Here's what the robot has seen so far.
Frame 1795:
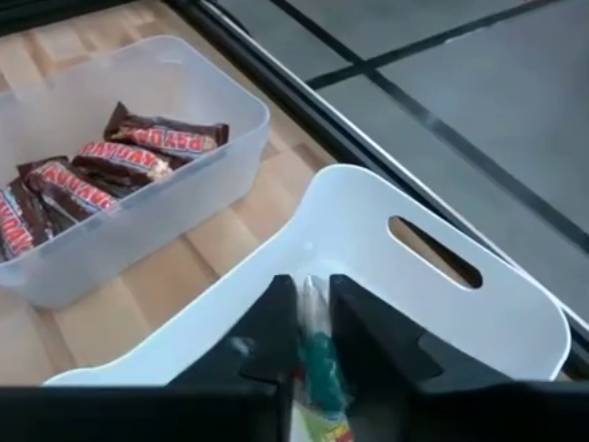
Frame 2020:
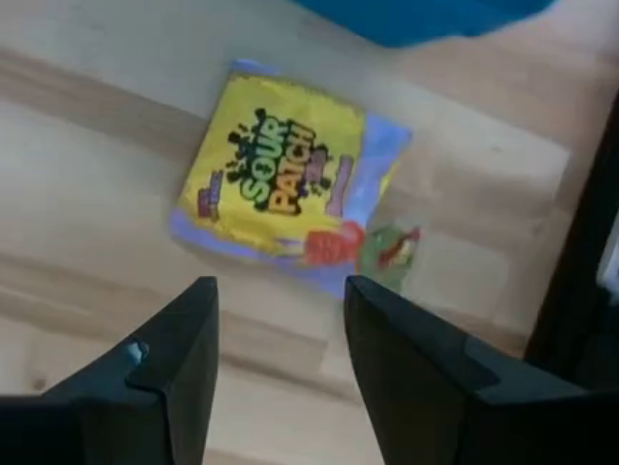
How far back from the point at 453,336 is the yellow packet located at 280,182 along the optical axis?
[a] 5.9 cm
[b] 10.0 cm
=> [b] 10.0 cm
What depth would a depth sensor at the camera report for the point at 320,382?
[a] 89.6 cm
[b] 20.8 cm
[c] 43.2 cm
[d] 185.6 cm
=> [b] 20.8 cm
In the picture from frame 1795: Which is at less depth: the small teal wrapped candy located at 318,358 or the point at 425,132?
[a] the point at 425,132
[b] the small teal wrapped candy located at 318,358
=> [b] the small teal wrapped candy located at 318,358
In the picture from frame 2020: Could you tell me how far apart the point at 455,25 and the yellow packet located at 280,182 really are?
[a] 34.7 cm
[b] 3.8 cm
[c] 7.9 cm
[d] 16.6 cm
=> [c] 7.9 cm
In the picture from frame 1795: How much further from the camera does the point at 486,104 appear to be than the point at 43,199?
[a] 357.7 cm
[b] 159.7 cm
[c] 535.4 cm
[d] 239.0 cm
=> [b] 159.7 cm
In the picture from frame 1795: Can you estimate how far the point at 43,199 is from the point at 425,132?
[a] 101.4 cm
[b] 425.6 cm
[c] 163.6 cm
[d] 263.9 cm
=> [c] 163.6 cm
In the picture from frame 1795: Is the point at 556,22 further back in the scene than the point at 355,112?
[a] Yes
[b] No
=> [a] Yes
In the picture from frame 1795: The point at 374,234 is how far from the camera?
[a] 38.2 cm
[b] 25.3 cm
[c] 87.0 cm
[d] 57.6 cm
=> [b] 25.3 cm
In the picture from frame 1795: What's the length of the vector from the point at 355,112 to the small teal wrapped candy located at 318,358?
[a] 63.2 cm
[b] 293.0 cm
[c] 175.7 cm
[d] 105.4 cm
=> [c] 175.7 cm
